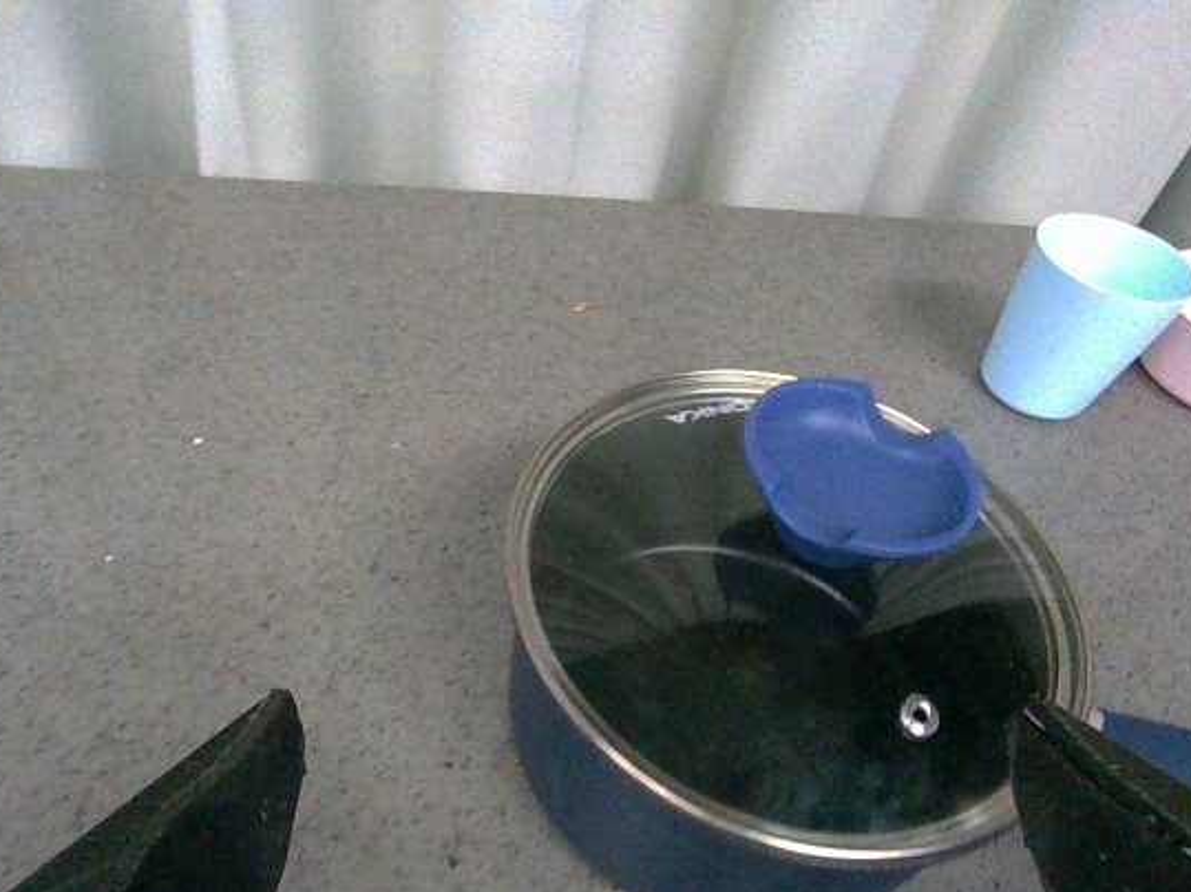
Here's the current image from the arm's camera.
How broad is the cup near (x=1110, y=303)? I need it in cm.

6.5 cm

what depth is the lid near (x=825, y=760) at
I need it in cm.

22.0 cm

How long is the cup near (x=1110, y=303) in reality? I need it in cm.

10.3 cm

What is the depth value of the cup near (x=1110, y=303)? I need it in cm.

39.7 cm

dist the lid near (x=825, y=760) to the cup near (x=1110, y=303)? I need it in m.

0.302 m

